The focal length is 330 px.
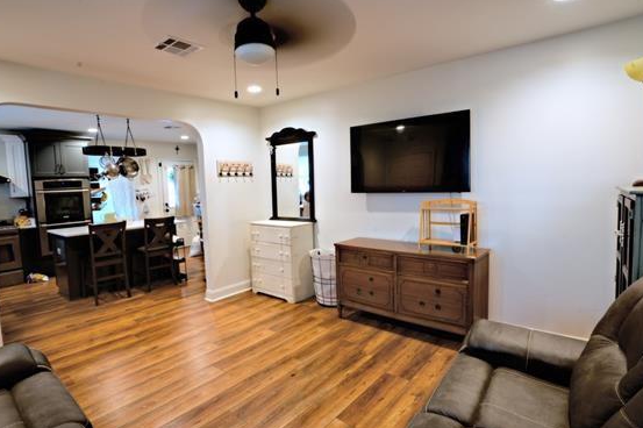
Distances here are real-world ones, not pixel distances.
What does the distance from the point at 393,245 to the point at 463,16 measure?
6.54 feet

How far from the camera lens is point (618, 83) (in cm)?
239

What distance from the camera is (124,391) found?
7.80 ft

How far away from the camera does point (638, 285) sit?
149cm

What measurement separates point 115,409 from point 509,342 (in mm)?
2450

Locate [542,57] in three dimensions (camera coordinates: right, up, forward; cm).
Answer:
(178, 126, 263)

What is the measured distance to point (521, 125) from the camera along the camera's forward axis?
2.79 metres

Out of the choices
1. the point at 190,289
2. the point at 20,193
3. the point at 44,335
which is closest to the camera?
the point at 44,335

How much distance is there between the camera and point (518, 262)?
2900 millimetres

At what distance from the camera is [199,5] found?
196cm

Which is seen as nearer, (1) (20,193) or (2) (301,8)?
(2) (301,8)

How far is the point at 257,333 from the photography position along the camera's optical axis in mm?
3254

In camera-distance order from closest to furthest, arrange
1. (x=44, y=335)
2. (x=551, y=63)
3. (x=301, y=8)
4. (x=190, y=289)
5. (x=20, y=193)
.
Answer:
1. (x=301, y=8)
2. (x=551, y=63)
3. (x=44, y=335)
4. (x=190, y=289)
5. (x=20, y=193)

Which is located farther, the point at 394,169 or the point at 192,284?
the point at 192,284

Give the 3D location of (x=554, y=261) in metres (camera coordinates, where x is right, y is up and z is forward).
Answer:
(1.91, -0.38, 2.73)

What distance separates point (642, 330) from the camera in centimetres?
123

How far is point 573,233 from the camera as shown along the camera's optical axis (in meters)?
2.62

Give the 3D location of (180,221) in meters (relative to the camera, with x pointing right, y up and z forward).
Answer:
(-3.27, -0.17, 7.66)

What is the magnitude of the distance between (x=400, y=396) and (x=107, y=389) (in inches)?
82.3

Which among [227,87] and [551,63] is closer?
[551,63]

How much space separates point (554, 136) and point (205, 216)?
380cm

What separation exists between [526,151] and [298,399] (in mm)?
2648

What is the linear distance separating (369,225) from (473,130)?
146 centimetres
